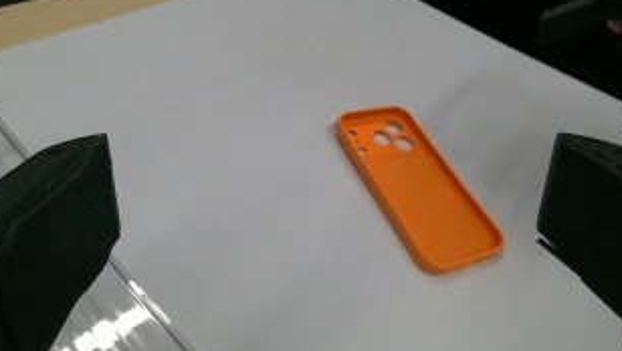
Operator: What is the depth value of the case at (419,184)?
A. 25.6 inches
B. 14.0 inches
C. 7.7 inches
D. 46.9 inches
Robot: B
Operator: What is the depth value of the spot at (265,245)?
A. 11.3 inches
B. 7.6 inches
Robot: A
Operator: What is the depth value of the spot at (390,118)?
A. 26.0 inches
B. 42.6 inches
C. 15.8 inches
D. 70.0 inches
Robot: C
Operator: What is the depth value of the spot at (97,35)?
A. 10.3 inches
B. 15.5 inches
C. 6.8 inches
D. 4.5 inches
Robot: B
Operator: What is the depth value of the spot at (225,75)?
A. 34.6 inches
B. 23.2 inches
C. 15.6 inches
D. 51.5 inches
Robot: C
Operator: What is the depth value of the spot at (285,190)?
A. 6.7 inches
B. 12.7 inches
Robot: B
